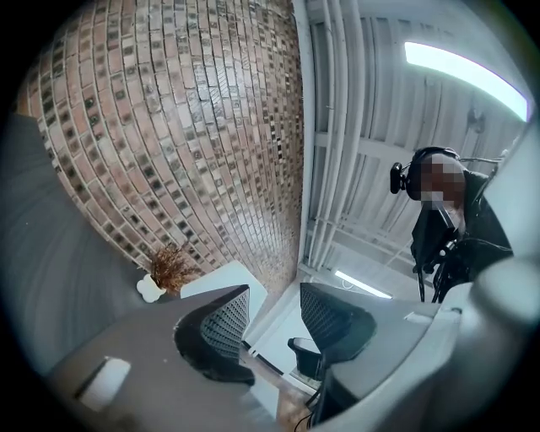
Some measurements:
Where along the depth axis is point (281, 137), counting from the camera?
0.979 m.
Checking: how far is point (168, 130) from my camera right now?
0.404 m.
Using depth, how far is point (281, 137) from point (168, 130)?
0.841 m.
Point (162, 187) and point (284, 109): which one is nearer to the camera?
Point (162, 187).
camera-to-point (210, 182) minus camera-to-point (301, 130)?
-0.472 m.
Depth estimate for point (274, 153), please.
0.998 m.
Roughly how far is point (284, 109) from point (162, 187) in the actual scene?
1.053 m.
